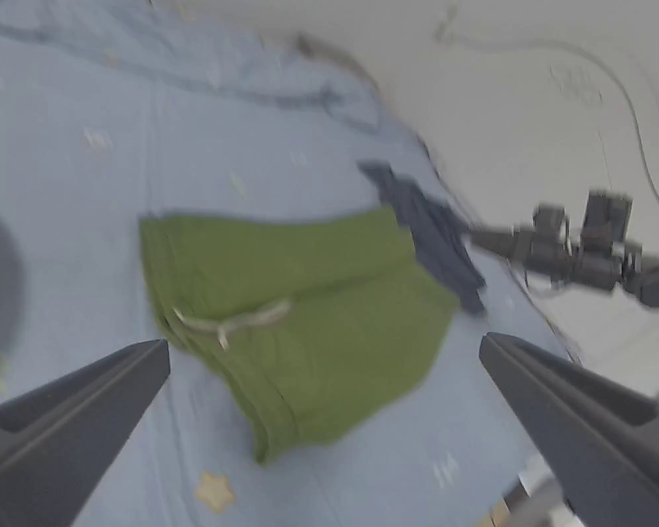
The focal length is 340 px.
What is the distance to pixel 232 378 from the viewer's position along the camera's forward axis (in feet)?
0.983

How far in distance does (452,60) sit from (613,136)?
0.714 metres

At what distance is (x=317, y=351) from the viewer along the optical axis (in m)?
0.427

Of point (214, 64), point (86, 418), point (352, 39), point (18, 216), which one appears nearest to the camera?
point (86, 418)

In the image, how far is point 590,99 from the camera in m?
0.784

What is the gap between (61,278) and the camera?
30.3 centimetres

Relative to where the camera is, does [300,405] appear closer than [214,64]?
Yes

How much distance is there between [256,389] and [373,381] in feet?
0.652

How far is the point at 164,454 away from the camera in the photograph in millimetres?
280

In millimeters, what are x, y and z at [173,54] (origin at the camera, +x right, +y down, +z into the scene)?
(-359, -454, 627)

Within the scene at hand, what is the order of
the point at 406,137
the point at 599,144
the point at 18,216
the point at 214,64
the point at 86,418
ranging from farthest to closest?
1. the point at 406,137
2. the point at 599,144
3. the point at 214,64
4. the point at 18,216
5. the point at 86,418

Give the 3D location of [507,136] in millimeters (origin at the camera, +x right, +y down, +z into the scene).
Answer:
(605, -400, 1012)

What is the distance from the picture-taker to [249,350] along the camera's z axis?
1.083 ft

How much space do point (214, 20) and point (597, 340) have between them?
142.2 centimetres

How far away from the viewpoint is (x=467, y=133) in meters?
1.135

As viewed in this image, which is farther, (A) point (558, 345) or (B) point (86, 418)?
(A) point (558, 345)

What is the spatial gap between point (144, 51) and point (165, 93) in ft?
0.438

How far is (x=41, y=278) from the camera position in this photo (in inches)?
11.33

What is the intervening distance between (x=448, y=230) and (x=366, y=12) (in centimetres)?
146.3

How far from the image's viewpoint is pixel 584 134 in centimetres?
81.2

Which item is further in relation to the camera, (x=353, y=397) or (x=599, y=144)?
(x=599, y=144)

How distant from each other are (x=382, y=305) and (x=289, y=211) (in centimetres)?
22.4

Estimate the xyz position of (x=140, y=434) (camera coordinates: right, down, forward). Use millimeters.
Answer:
(-164, 161, 276)
